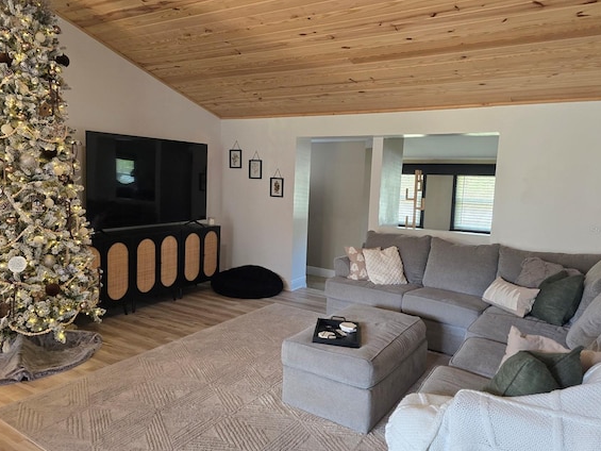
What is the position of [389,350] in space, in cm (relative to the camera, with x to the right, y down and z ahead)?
(55, 76, 272)

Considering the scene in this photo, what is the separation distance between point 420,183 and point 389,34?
2.50 m

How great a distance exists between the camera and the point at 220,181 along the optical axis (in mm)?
6271

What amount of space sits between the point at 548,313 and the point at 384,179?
7.75 feet

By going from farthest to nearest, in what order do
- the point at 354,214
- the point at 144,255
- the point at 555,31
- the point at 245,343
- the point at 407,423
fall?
1. the point at 354,214
2. the point at 144,255
3. the point at 245,343
4. the point at 555,31
5. the point at 407,423

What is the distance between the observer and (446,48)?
350 cm

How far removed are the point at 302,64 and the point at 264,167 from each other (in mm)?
1938

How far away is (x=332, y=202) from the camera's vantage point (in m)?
6.74

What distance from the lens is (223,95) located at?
5332mm

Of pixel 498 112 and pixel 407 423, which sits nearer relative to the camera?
pixel 407 423

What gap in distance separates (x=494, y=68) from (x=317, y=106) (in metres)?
2.05

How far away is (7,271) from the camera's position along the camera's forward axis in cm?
312

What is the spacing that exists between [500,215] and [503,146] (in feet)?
2.21

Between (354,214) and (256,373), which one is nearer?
(256,373)

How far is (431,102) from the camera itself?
4.53 meters

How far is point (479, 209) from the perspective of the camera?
6056mm

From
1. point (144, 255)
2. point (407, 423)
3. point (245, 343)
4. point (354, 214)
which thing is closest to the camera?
point (407, 423)

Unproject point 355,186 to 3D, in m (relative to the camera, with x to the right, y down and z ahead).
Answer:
(0.80, -0.56, 6.49)

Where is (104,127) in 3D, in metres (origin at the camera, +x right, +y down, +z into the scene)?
(-2.07, -1.04, 4.65)

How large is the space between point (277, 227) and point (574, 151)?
338 cm

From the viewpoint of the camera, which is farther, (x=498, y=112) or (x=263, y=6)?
(x=498, y=112)

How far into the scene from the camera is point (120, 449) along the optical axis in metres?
2.29

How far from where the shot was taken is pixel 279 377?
10.5 feet
